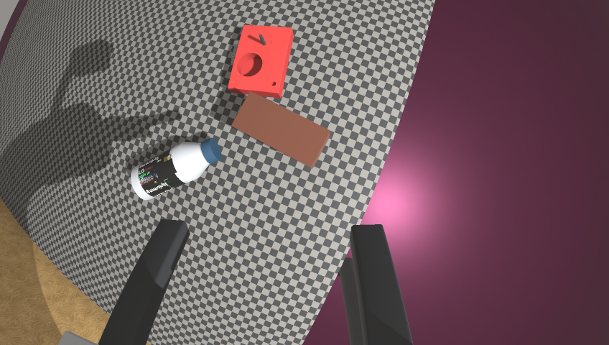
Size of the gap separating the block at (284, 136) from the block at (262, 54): 1.0 centimeters
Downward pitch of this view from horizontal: 86 deg
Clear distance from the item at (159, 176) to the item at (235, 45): 11.0 centimeters
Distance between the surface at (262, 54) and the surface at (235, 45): 5.4 centimeters
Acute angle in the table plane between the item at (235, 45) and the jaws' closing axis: 83 deg
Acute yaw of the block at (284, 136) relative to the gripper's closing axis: 28 deg
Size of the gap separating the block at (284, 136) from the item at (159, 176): 3.7 centimeters
